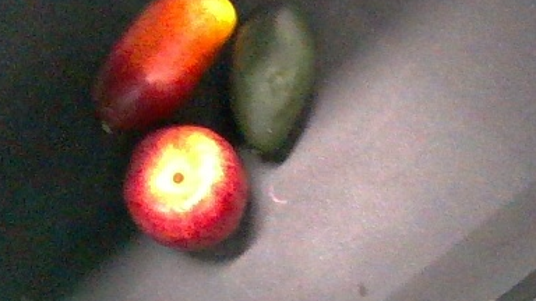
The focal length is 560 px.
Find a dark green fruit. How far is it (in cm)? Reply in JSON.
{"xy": [271, 77], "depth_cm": 35.6}
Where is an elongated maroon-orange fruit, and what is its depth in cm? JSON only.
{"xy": [161, 56], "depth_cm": 37.2}
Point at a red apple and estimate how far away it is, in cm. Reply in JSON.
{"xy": [187, 187], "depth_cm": 32.7}
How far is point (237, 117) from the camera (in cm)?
36.9
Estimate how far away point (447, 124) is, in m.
0.366
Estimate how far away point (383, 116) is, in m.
0.375
